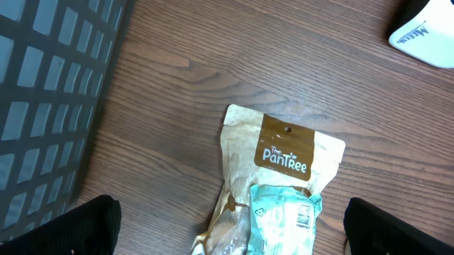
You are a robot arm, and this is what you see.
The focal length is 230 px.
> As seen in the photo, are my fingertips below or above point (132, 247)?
above
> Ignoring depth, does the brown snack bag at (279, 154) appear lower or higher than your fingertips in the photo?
higher
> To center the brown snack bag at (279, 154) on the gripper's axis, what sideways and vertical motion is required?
right: 6 cm, down: 7 cm
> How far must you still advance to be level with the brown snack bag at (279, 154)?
15 cm
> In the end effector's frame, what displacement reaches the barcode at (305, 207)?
right: 8 cm, down: 11 cm, forward: 11 cm
